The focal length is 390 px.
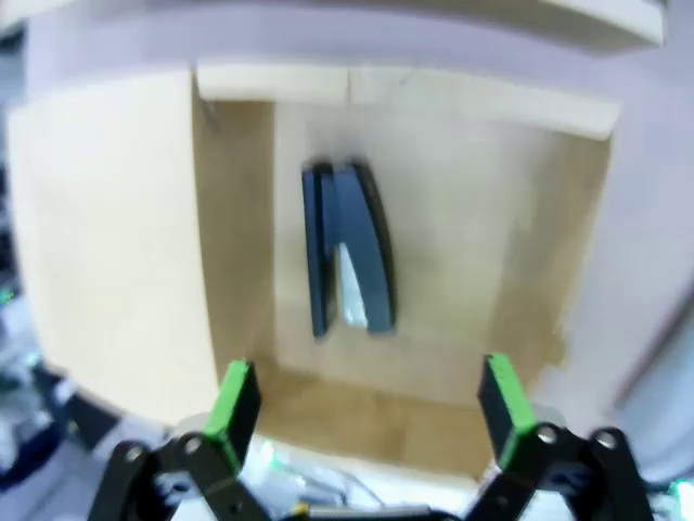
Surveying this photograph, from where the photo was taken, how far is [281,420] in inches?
10.72

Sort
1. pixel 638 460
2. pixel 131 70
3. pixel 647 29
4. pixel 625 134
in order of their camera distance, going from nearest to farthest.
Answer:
pixel 647 29, pixel 625 134, pixel 638 460, pixel 131 70

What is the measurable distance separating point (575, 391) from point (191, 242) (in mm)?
294

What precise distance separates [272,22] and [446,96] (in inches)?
5.83

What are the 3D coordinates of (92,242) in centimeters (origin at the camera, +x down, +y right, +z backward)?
(-1.7, -16.1, -21.4)

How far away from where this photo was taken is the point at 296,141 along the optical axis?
0.803 feet

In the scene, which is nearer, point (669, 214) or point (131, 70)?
point (669, 214)

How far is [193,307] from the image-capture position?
21.3 cm

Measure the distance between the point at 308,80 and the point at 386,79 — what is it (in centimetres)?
3.1

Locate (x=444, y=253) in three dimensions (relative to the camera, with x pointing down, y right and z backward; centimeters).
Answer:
(-1.0, 6.3, -25.4)

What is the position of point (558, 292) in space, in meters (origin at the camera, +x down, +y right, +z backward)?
(0.012, 0.111, -0.187)

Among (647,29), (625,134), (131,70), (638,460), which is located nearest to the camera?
(647,29)

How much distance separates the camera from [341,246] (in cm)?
24.1

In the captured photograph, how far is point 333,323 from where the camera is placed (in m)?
0.294

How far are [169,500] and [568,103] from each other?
19.0 cm

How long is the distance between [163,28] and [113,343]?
0.234m

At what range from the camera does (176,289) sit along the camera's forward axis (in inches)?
8.28

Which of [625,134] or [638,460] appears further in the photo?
[638,460]

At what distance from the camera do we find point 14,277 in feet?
4.655

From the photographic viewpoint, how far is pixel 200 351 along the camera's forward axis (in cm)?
22.7

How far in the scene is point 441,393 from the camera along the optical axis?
0.301 metres

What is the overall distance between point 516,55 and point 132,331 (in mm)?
293

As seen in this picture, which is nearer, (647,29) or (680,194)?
(647,29)
